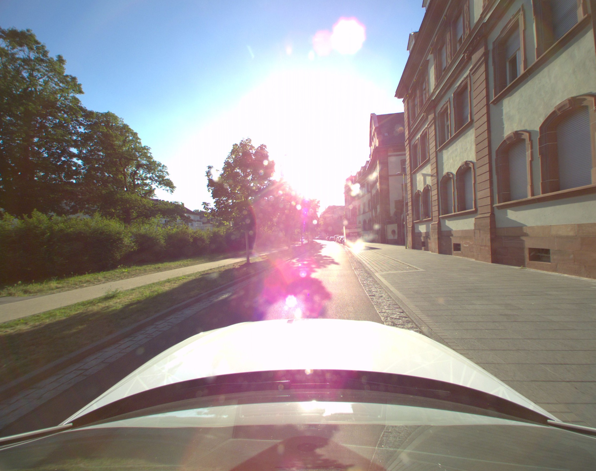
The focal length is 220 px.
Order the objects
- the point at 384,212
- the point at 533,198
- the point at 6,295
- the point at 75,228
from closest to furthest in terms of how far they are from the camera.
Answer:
the point at 6,295
the point at 533,198
the point at 75,228
the point at 384,212

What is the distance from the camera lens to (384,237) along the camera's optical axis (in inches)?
1398

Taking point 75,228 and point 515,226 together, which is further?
point 75,228

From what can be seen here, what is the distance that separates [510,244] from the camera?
8.69 metres

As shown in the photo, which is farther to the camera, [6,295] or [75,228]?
[75,228]

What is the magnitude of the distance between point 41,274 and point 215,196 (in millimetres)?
7107

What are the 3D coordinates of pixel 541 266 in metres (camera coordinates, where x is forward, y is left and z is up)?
(7.35, -7.88, -1.06)

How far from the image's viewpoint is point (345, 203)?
7099 centimetres

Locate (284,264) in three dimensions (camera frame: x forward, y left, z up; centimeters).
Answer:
(1347, 109, -182)

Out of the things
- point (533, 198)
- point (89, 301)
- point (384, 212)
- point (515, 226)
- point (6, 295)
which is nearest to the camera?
point (89, 301)

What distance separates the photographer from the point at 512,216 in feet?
28.1

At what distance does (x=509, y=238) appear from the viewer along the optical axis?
8.73m

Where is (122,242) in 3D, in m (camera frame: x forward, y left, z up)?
(11.05, 8.90, -0.39)

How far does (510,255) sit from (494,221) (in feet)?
5.26

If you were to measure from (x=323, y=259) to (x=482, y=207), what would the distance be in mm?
8935

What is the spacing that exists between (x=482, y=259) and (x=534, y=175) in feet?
13.2

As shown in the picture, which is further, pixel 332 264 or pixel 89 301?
pixel 332 264

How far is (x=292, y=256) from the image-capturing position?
18570mm

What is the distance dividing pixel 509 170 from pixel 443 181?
536 cm

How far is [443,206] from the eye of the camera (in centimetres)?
1431

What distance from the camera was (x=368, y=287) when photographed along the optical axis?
21.3 feet

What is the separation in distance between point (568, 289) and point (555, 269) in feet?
8.53

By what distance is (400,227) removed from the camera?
1194 inches
